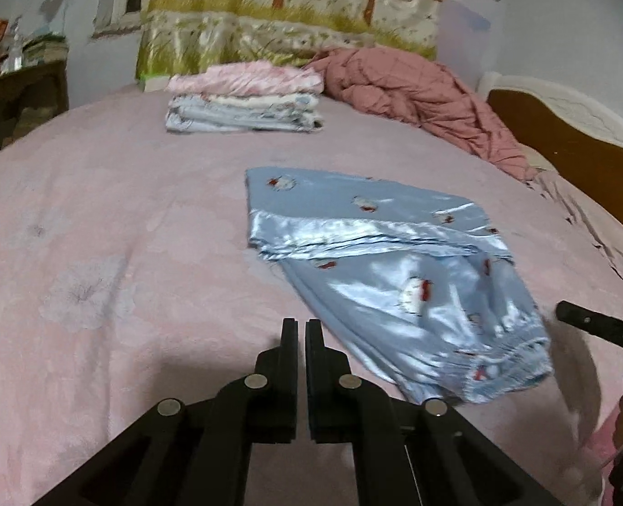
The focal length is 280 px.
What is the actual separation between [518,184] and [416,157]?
45.8 cm

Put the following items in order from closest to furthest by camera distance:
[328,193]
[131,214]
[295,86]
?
[131,214]
[328,193]
[295,86]

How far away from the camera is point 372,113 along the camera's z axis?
93.3 centimetres

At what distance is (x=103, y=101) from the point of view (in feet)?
2.034

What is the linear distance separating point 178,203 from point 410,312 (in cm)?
22.2

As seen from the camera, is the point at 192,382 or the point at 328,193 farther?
the point at 328,193

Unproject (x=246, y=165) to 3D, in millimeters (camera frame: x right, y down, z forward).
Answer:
(-83, -113, 341)

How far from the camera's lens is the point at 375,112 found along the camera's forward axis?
928 mm

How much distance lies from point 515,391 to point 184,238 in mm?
281

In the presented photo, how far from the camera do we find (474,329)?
168 mm

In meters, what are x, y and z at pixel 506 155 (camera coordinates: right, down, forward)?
(0.701, -0.345, 0.772)

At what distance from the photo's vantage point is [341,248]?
0.224 metres

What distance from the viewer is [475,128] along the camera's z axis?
0.852 meters

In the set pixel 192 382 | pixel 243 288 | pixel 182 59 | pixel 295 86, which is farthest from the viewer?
pixel 182 59

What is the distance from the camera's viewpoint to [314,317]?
175 millimetres

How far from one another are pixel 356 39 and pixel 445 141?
65.9 cm

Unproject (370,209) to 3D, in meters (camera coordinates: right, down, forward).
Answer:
(0.060, -0.043, 0.276)

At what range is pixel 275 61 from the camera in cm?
105.6

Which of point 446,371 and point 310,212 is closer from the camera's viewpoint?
point 446,371

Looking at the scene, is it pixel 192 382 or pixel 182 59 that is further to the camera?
pixel 182 59

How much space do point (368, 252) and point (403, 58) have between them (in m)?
1.115

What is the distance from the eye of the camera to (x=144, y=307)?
0.485 ft

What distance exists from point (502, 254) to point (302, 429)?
29.3cm
